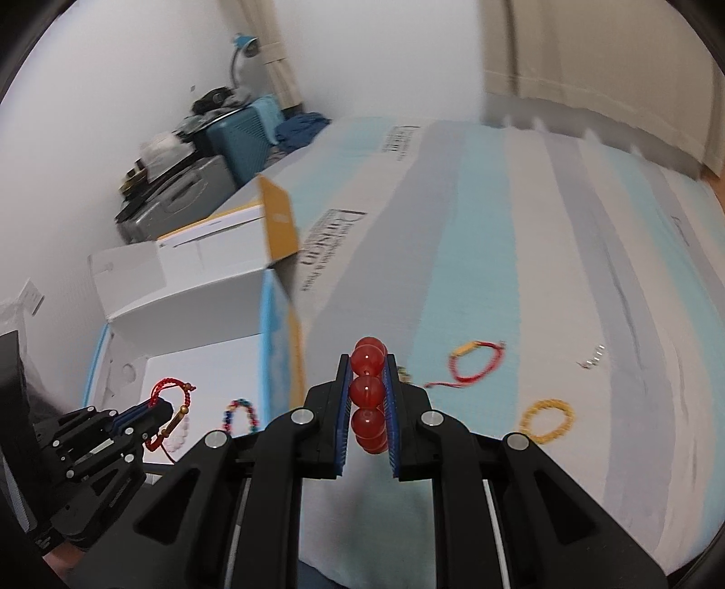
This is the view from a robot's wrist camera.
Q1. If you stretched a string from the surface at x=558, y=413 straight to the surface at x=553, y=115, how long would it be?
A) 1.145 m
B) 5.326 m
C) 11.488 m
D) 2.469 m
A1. A) 1.145 m

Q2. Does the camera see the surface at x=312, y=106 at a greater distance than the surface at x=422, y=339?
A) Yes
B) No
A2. A) Yes

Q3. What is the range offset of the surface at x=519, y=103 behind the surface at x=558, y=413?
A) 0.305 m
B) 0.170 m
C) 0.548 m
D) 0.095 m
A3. C) 0.548 m

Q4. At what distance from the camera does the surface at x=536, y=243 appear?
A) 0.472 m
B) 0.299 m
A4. A) 0.472 m

